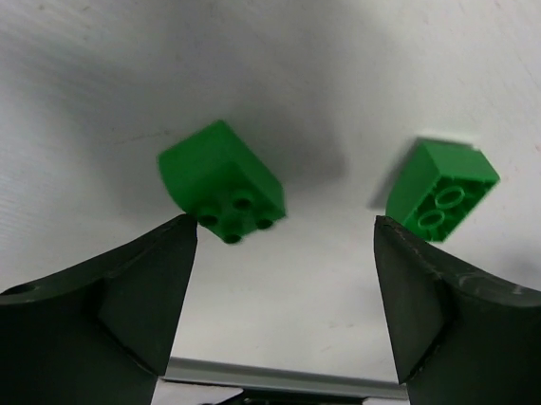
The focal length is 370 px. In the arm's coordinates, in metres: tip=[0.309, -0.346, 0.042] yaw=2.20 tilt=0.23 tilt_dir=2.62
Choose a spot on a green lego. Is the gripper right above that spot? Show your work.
Green lego: pixel (215, 179)
Spot straight below the gripper: (277, 199)
Gap right in the picture ~ -0.023 m
Gap up in the picture ~ 0.017 m
Picture right, in the arm's axes = (cos(yaw), sin(yaw)) = (cos(2.20), sin(2.20)) = (-0.589, 0.808)
Picture up, in the arm's axes = (-sin(yaw), cos(yaw)) = (-0.808, -0.589)
Move = gap right * picture right + gap up * picture up = -0.023 * (-0.589, 0.808) + 0.017 * (-0.808, -0.589) = (0.000, -0.029) m
Target = tip + move = (0.309, -0.346) + (0.000, -0.029) = (0.309, -0.375) m
Distance to move = sqrt(0.000**2 + (-0.029)**2) = 0.029 m
Lined up (within 0.02 m)? 0.029 >= 0.02, so no
